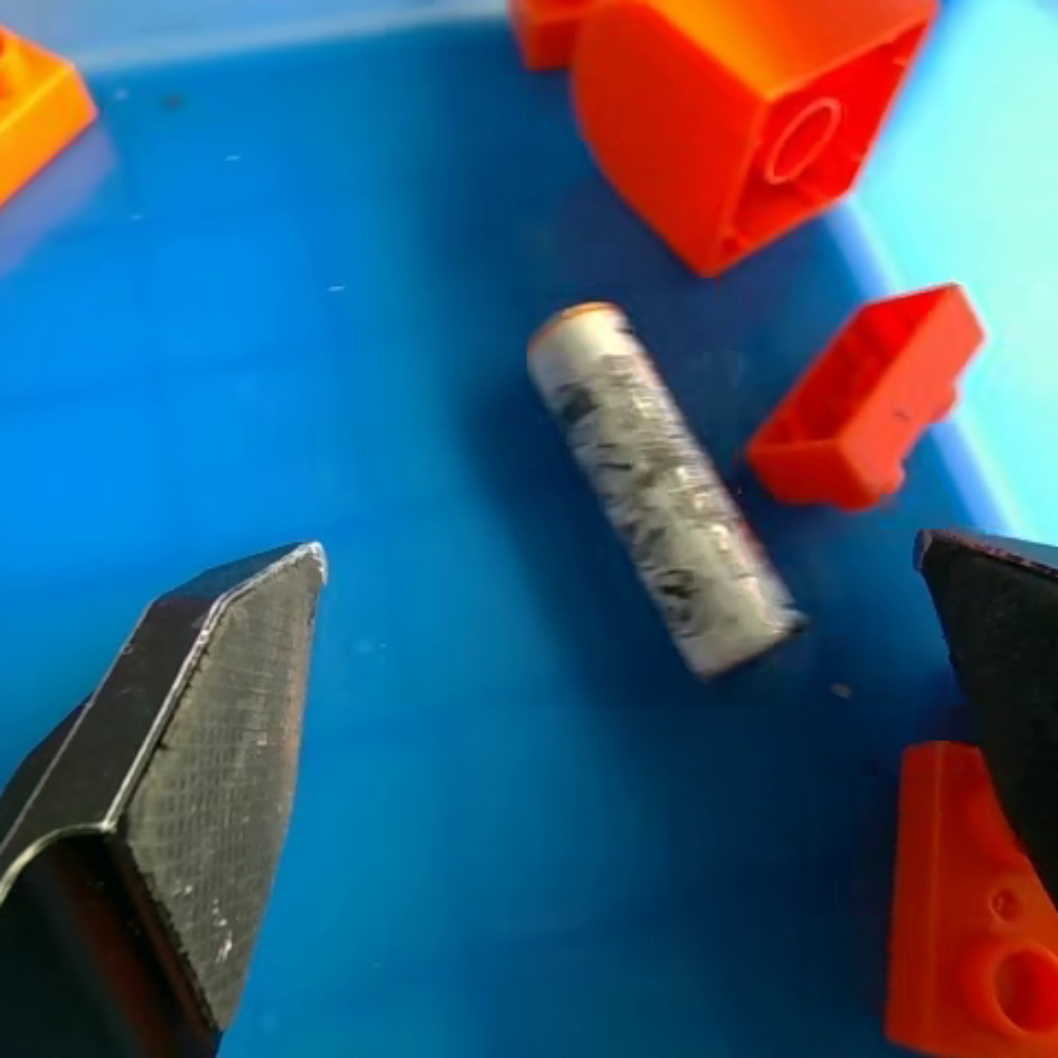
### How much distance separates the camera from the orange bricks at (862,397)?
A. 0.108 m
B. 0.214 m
A

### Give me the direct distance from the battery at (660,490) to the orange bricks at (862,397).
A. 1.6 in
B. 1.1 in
B

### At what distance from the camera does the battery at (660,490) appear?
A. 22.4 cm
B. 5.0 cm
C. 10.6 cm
C

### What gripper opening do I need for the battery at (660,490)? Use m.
0.015 m

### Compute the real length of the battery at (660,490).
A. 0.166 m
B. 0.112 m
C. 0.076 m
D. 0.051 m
D

